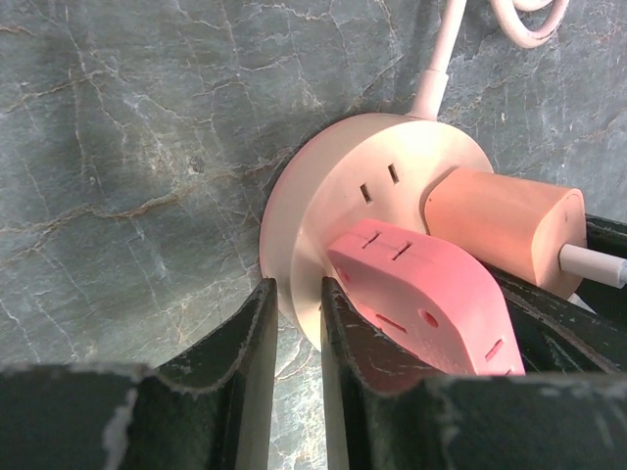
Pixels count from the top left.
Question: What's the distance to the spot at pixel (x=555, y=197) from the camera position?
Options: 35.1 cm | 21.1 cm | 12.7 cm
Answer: 12.7 cm

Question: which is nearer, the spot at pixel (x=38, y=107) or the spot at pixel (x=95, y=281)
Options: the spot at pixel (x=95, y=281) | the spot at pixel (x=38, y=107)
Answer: the spot at pixel (x=38, y=107)

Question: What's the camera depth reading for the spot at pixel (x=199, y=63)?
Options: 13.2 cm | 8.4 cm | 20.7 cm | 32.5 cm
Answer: 13.2 cm

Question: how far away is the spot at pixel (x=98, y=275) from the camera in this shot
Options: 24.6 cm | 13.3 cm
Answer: 13.3 cm

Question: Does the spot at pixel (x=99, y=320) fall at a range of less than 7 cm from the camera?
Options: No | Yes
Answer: No

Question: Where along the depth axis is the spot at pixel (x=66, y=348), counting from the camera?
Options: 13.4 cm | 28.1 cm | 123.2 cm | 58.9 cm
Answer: 13.4 cm

